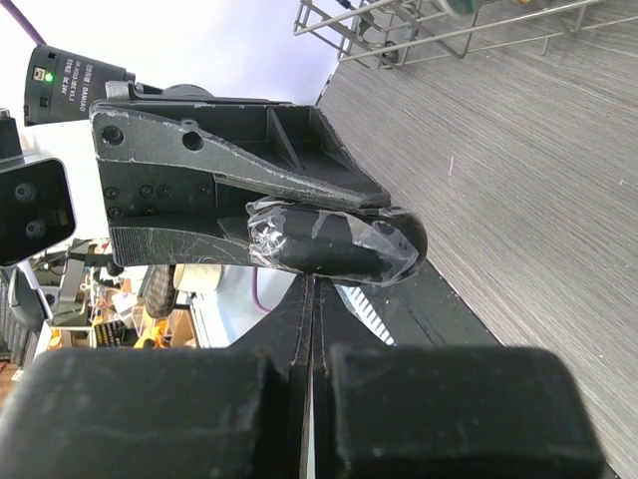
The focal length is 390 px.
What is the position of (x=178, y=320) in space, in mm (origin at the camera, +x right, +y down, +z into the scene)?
(-934, 538, 2565)

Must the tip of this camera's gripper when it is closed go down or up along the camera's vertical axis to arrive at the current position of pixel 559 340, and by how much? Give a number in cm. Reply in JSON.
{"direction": "down", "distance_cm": 7.0}

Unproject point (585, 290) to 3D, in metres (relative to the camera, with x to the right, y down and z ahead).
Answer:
(0.224, 0.044, 0.326)

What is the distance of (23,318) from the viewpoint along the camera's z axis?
0.570 meters

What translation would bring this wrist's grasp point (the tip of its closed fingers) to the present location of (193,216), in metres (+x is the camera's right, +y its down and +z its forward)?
(-0.060, -0.029, 0.043)

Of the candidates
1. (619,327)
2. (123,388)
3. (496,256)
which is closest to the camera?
(123,388)

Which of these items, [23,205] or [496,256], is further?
[496,256]

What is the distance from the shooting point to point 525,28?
398 mm

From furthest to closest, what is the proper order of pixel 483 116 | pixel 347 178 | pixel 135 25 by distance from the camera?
1. pixel 135 25
2. pixel 483 116
3. pixel 347 178

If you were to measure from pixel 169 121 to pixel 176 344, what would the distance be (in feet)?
8.758

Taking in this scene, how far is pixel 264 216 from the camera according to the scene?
0.144m

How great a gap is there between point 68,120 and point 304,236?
0.558 ft

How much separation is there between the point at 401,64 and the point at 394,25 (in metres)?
0.050

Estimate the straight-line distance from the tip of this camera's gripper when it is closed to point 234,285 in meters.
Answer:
0.721

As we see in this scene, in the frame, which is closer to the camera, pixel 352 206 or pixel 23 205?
pixel 352 206

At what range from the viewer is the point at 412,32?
47.8 centimetres

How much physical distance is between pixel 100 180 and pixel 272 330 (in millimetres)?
133

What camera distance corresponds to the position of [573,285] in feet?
1.094

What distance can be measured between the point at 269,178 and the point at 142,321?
9.955 feet

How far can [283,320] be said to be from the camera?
96 millimetres

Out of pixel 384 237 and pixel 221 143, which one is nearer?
pixel 384 237

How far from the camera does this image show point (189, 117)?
173 millimetres

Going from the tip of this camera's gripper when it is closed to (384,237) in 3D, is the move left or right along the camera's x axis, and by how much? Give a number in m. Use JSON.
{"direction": "right", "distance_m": 0.025}

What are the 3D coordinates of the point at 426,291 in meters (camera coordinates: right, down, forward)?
(0.122, 0.061, 0.452)

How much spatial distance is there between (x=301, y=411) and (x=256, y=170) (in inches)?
4.26

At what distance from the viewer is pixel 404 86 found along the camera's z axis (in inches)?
20.73

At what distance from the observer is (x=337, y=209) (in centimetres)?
14.5
